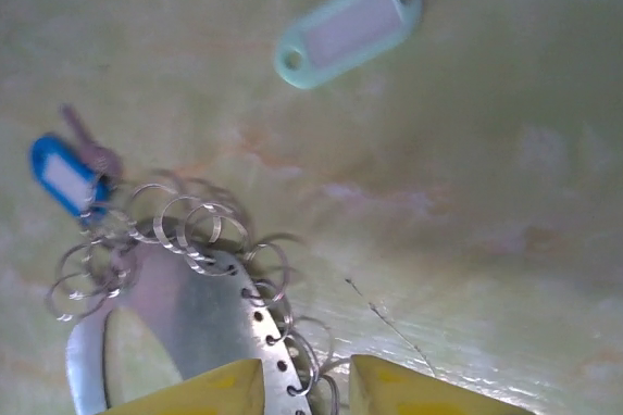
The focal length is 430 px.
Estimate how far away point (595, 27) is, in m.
0.113
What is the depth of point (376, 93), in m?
0.134
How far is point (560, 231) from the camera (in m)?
0.122
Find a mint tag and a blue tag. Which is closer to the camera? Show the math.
Mint tag: at (350, 27), depth ≈ 13.2 cm
Blue tag: at (62, 174), depth ≈ 17.9 cm
Comparison: 13.2 < 17.9
Closer to the camera: mint tag
